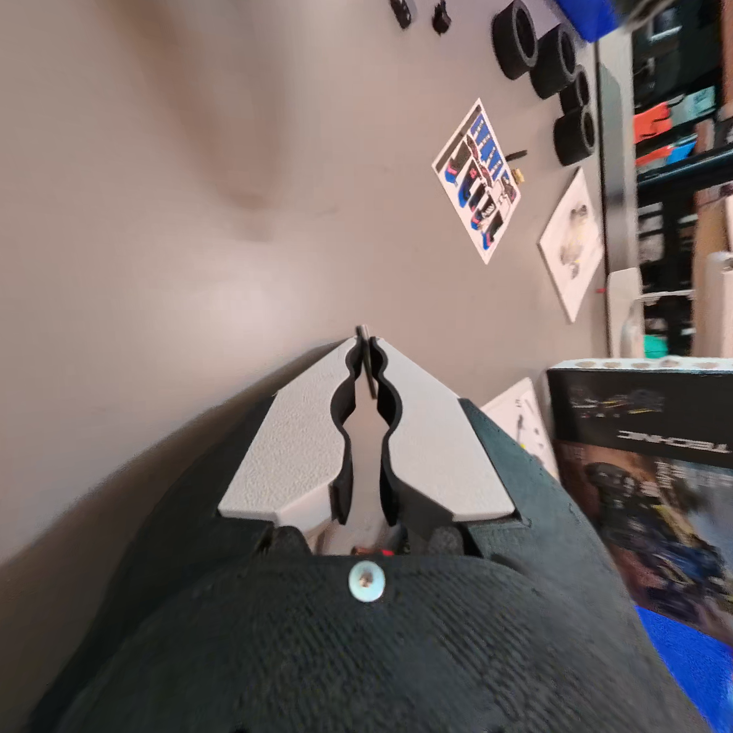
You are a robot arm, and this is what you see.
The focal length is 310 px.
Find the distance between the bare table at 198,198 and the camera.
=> approx. 111 mm
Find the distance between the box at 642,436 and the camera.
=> approx. 241 mm
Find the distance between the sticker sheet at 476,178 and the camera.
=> approx. 217 mm
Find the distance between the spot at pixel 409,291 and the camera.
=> approx. 178 mm
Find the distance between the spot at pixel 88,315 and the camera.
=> approx. 93 mm
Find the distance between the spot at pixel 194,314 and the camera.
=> approx. 111 mm
